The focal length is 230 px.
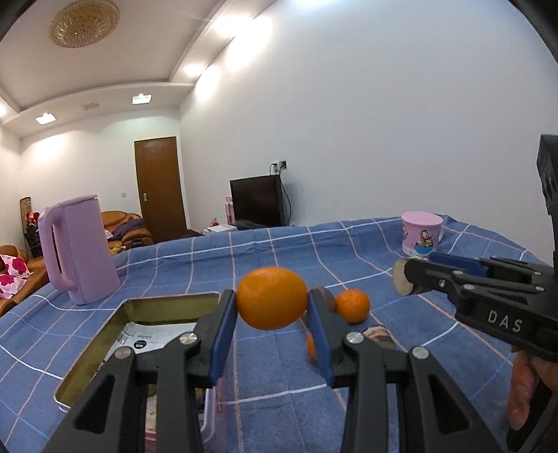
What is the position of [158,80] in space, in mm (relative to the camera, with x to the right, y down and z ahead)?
(-1922, -2433, 2701)

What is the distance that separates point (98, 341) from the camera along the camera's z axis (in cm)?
16.4

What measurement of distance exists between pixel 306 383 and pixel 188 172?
4229 millimetres

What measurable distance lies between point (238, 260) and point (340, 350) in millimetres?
403

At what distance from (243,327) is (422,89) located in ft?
4.20

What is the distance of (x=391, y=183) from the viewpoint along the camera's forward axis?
112.3 cm

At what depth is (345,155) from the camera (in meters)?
1.33

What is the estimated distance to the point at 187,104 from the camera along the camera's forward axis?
3438 millimetres

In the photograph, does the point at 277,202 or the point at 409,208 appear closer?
the point at 409,208

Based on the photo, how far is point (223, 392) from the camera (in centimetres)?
14.8

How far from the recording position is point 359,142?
1.23 meters

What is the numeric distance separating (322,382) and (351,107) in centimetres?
141.9

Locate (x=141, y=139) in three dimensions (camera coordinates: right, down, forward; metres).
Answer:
(-2.644, -1.729, 3.525)

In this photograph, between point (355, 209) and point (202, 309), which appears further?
point (355, 209)

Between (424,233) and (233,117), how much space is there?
2410 millimetres

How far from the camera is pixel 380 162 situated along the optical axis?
45.40 inches

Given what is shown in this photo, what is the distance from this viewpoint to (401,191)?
3.561 ft

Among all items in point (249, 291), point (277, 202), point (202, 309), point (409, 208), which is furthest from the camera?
point (277, 202)

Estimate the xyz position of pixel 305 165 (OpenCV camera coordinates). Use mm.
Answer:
(198, -462, 1635)

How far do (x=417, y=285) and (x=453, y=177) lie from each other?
1.05m

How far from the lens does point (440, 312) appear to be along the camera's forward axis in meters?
0.22

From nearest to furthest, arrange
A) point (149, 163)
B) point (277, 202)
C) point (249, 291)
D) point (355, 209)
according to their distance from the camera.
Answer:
point (249, 291), point (355, 209), point (277, 202), point (149, 163)

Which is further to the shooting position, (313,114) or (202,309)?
(313,114)
